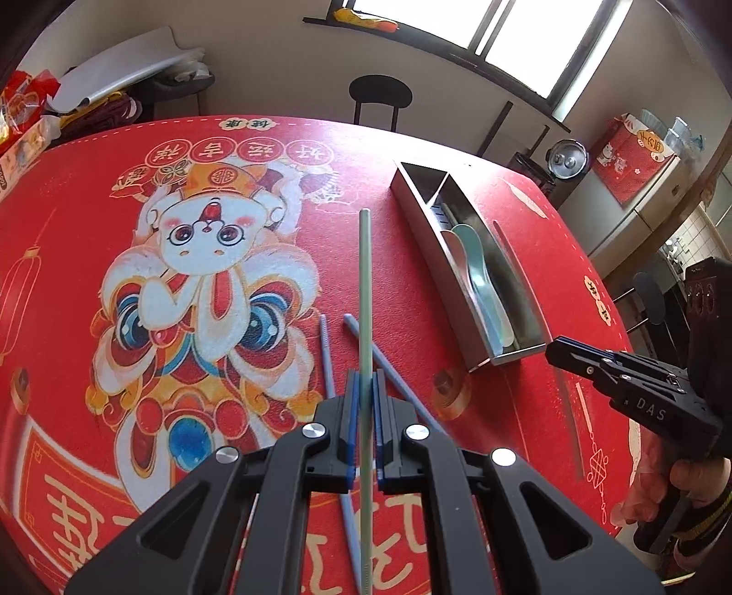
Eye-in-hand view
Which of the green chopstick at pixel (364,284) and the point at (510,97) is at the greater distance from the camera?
the point at (510,97)
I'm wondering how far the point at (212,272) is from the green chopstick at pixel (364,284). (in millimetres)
approx. 161 mm
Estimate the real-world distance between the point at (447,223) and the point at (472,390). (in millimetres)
approx. 227 mm
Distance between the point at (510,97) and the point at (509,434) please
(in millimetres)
approx. 1542 mm
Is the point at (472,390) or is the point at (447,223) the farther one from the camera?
the point at (447,223)
